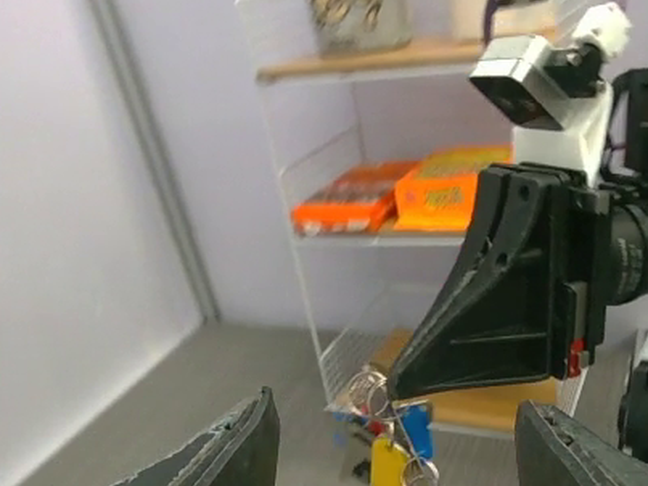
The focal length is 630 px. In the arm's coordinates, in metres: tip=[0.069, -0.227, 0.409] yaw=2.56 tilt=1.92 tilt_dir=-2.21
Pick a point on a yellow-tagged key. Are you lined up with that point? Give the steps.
Yellow-tagged key: pixel (389, 459)
Spot straight below the gripper: below the image
Gap right in the image ~ -0.023 m
Gap up in the image ~ 0.114 m
Image right, in the arm's axes = (cos(yaw), sin(yaw)) = (cos(2.56), sin(2.56)) = (-0.836, 0.549)
Image up, in the arm's axes = (-sin(yaw), cos(yaw)) = (-0.549, -0.836)
Move = gap right * image right + gap up * image up = -0.023 * (-0.836, 0.549) + 0.114 * (-0.549, -0.836) = (-0.043, -0.108) m
Target = tip + move = (0.069, -0.227) + (-0.043, -0.108) = (0.026, -0.335) m
Distance to move = sqrt((-0.043)**2 + (-0.108)**2) = 0.116 m
Lined up (within 0.02 m)? 0.116 >= 0.02, so no
